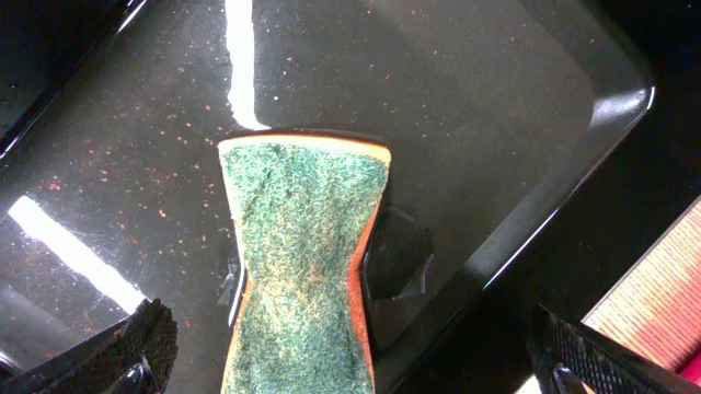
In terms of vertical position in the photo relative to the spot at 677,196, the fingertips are further down.
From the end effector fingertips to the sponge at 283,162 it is 2 in.
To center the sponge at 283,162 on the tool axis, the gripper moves 1 in left and 1 in up.
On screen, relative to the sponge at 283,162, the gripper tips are lower.
